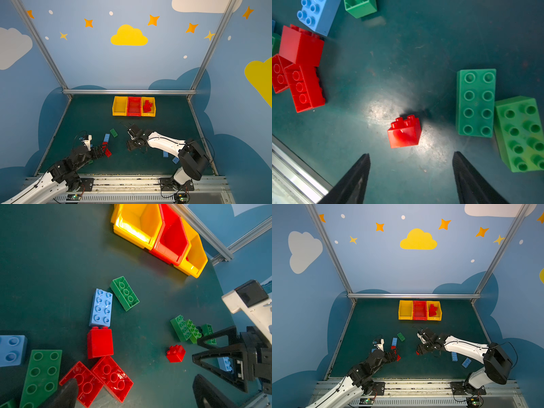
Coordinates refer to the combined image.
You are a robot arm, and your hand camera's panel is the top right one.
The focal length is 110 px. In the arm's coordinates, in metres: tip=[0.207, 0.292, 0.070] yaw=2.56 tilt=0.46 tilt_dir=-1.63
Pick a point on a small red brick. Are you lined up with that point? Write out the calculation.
Small red brick: pixel (405, 133)
Where the gripper would land: (412, 143)
Gap right in the image ≈ -0.007 m
Gap up in the image ≈ 0.010 m
Image right, in the arm's axes = (cos(yaw), sin(yaw)) = (cos(2.56), sin(2.56)) = (-0.836, 0.549)
Image up, in the arm's axes = (-sin(yaw), cos(yaw)) = (-0.549, -0.836)
Move = gap right · image right + gap up · image up = -0.007 · (-0.836, 0.549) + 0.010 · (-0.549, -0.836) = (0.000, -0.012) m
New position = tip + move = (0.207, 0.292) + (0.000, -0.012) = (0.207, 0.280) m
Distance to move = √(0.000² + (-0.012)²) = 0.012 m
Lined up (within 0.02 m)? 0.012 < 0.02, so yes
